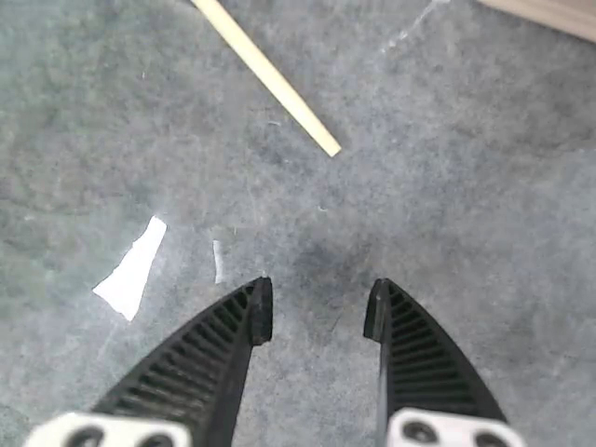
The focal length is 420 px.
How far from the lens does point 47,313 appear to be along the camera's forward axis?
0.496 feet

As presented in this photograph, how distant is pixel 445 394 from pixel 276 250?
0.07 meters

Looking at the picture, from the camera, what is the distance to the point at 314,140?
0.442 feet

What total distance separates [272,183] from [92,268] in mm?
69

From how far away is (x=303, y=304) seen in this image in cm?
14.5

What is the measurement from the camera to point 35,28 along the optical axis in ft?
0.44

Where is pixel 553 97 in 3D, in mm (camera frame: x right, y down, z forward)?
(79, -37, 129)

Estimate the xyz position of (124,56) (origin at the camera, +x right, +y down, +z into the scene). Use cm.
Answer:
(-5.3, -5.1, 13.4)

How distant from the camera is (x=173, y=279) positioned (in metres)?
0.15

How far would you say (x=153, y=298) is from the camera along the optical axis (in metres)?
0.15

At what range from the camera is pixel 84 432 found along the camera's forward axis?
0.07 metres

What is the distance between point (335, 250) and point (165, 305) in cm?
6.2

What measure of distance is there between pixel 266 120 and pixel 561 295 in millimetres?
112

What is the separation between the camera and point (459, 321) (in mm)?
144

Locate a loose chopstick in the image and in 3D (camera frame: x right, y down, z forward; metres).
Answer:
[272, 83], at (-0.006, -0.042, 0.130)
